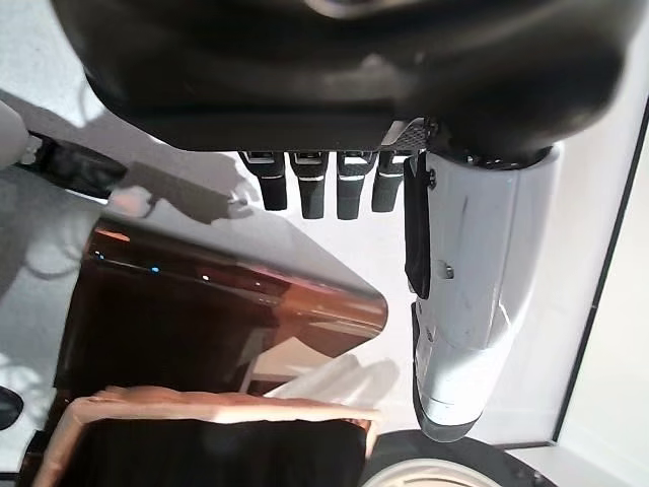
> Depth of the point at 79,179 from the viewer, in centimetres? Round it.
Approximately 44 centimetres.
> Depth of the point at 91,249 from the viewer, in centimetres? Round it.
Approximately 22 centimetres.
